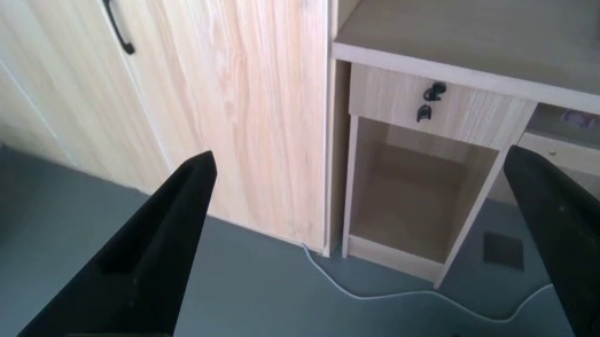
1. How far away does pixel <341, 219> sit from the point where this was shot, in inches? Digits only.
40.1
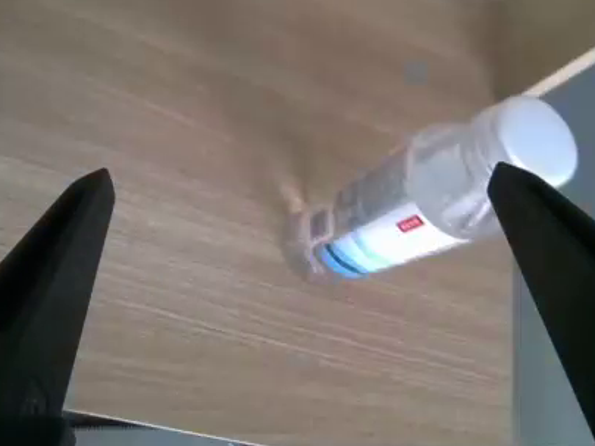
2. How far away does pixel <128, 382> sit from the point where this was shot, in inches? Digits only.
10.4
